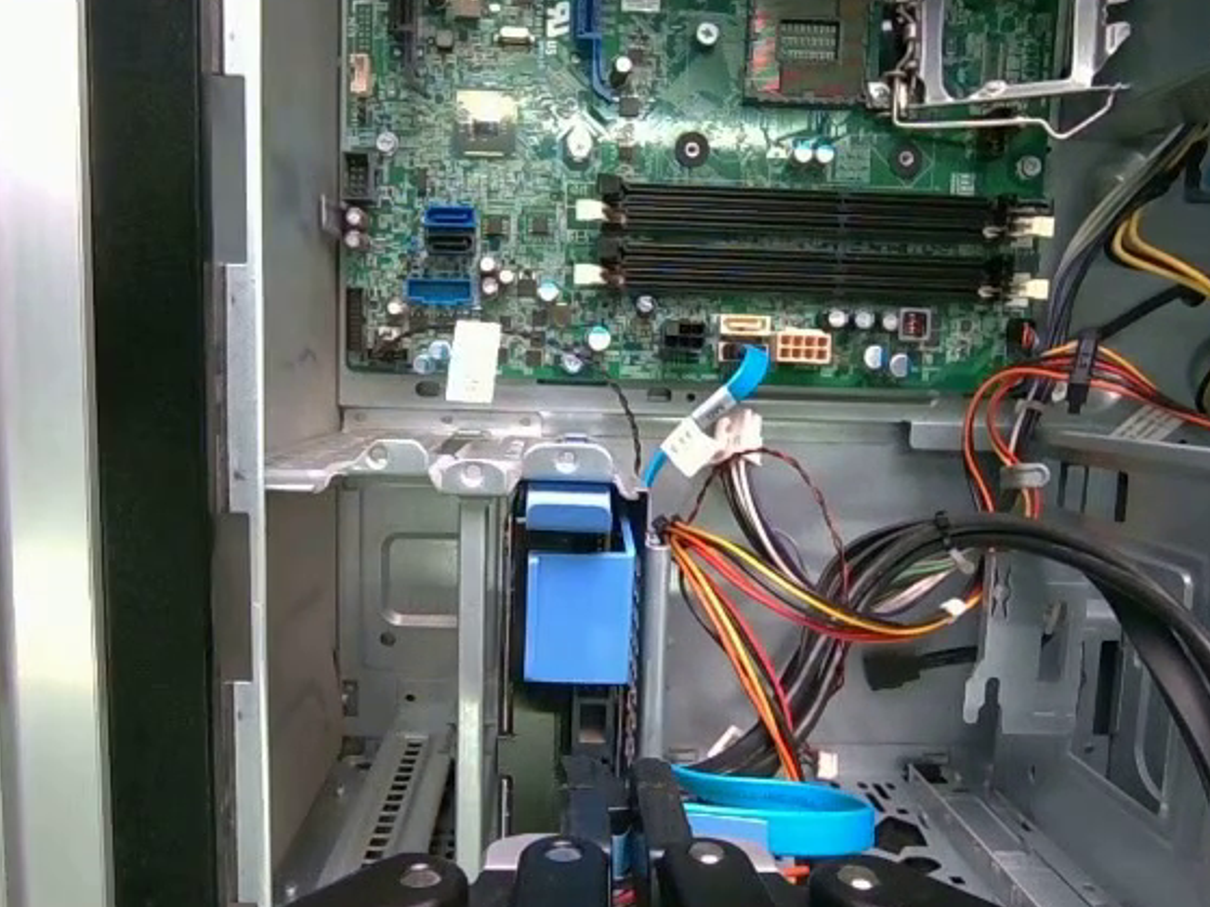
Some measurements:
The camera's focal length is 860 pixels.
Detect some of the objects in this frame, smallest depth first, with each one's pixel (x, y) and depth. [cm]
1. blue plastic drive bracket: [579, 605], 16.8 cm
2. blue cable strap: [747, 377], 25.5 cm
3. black memory slot: [635, 206], 29.1 cm
4. black memory slot: [641, 267], 29.3 cm

